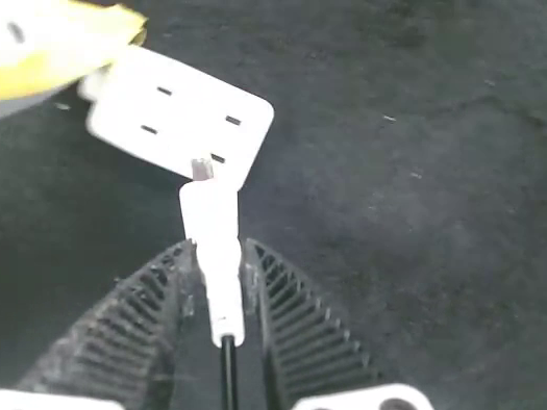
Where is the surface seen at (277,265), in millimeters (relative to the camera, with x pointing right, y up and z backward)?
(1, -15, -119)

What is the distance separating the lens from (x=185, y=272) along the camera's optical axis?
4.61 inches

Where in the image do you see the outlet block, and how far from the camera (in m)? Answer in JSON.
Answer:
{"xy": [178, 111], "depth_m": 0.148}

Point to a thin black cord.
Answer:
(227, 398)

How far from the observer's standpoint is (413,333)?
17.9cm

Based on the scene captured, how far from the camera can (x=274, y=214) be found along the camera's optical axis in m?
0.166

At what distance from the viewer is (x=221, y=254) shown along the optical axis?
128 mm

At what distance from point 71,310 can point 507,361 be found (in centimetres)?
16.2

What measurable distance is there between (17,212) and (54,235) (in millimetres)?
15

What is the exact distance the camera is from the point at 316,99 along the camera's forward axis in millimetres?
157

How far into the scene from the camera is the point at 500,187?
16.8cm

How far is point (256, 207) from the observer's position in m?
0.165

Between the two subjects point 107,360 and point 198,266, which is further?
point 198,266

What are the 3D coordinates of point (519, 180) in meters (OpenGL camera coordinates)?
(0.084, 0.008, -0.168)

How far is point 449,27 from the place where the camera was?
0.154 m

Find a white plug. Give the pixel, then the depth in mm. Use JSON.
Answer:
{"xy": [210, 219], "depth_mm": 129}

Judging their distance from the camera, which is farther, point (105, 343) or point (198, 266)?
point (198, 266)

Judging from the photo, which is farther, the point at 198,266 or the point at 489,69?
the point at 489,69

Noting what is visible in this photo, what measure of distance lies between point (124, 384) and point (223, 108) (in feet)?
0.301

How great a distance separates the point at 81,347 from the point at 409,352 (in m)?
0.130
